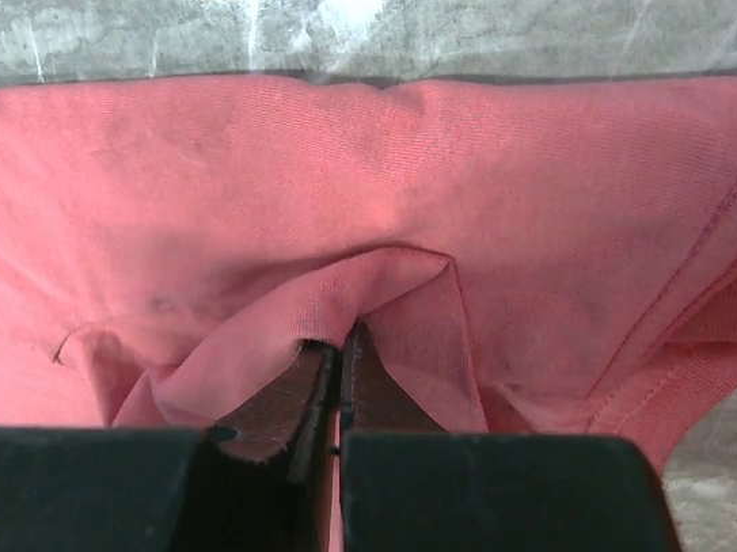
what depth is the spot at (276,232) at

15.7 cm

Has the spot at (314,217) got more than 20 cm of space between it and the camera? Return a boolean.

false

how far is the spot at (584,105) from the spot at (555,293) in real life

4.9 cm

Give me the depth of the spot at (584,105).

11.0 cm

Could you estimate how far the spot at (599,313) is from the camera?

13.6 cm

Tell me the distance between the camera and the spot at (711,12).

10.0 cm

